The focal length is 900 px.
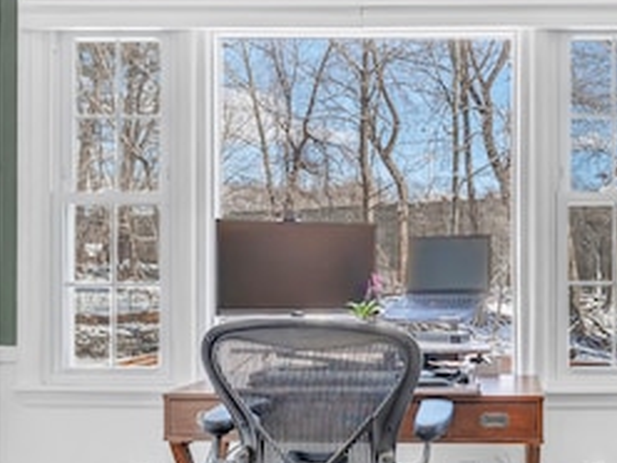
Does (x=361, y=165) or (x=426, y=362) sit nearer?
(x=426, y=362)

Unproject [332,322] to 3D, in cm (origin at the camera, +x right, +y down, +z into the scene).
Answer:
(6, 23, 222)

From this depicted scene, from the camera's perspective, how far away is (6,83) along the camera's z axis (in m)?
3.69

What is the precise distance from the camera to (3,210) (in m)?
3.64

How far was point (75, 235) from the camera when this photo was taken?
3653 millimetres

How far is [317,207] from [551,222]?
0.91 metres

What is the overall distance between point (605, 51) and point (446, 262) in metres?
1.06

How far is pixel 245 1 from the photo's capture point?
3.54 metres

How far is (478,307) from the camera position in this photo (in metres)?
3.20

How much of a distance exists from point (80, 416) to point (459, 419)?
1.57 m

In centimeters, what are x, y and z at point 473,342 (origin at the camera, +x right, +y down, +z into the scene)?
(64, 43, 340)

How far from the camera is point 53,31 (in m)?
3.68

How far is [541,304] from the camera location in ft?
10.9

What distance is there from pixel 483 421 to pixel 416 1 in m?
1.64

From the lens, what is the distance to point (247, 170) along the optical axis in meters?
3.64

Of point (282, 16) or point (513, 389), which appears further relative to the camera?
point (282, 16)

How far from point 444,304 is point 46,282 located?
5.07 feet

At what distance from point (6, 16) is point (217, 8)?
0.83 metres

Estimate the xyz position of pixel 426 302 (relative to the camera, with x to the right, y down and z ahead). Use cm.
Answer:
(43, 26, 321)

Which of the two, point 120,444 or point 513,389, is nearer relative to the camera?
point 513,389

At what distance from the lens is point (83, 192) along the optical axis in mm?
3646
